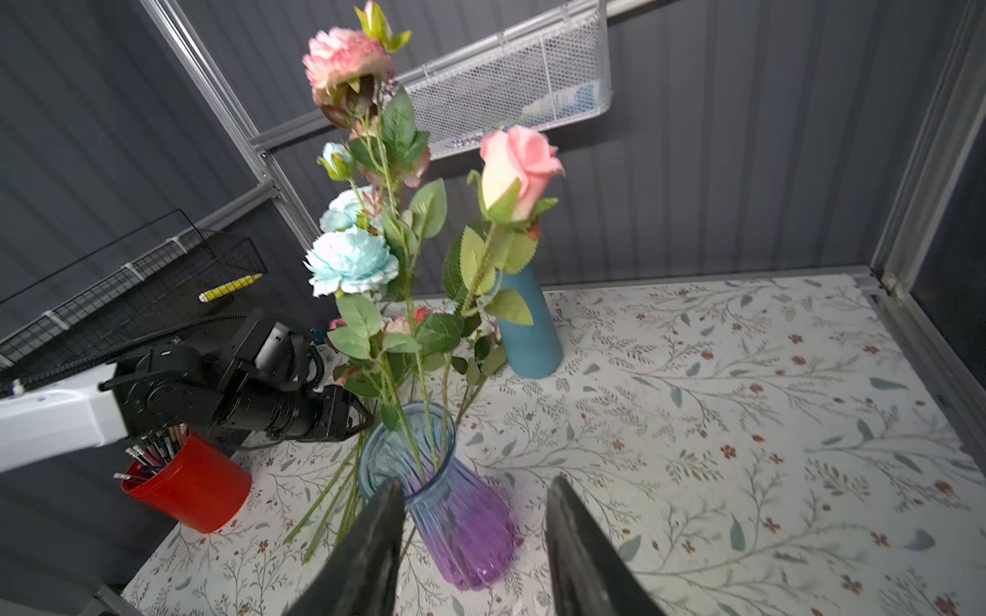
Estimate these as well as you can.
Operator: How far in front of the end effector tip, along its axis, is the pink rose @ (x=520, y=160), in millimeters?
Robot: 166 millimeters.
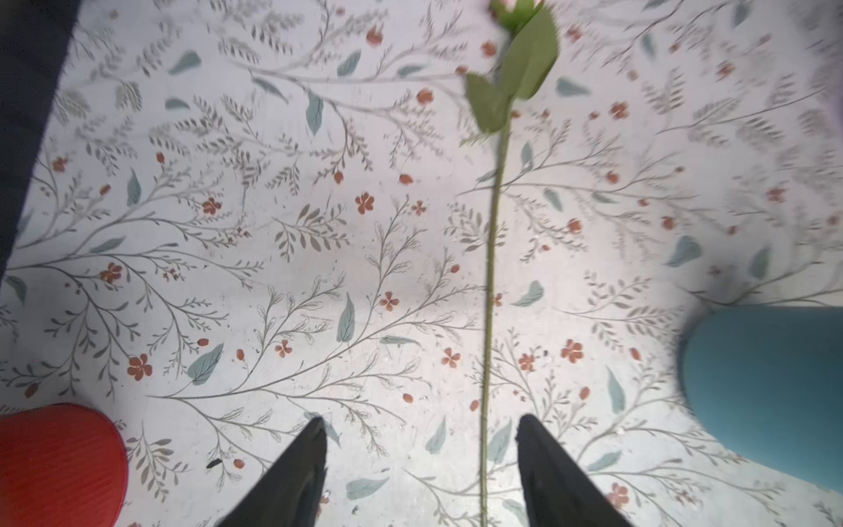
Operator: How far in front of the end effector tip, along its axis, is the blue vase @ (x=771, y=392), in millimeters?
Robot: 55 millimeters.
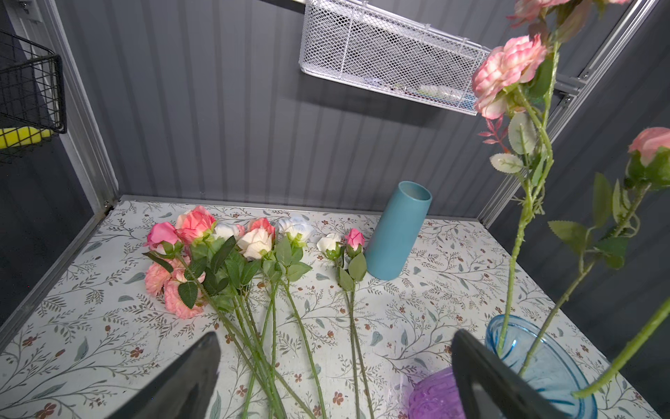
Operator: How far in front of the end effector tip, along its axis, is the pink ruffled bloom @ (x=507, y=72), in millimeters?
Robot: 189 millimeters.
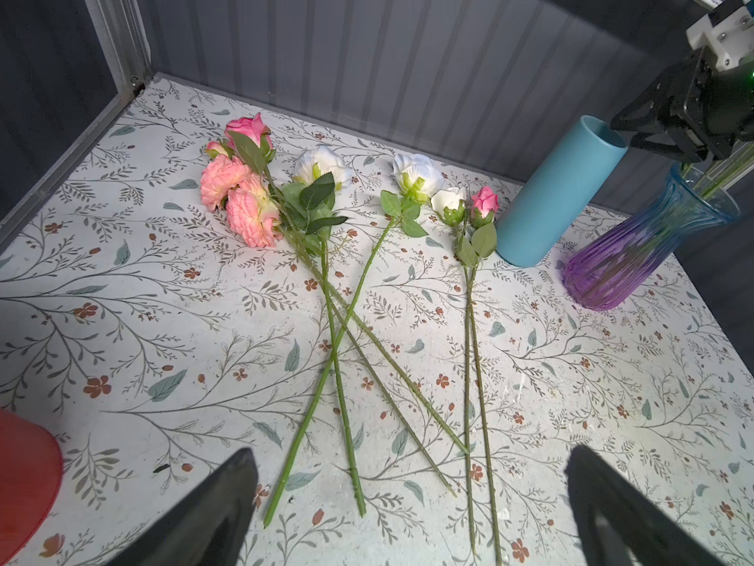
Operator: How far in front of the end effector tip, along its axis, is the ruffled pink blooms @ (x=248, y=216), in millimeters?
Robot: 297 millimeters.
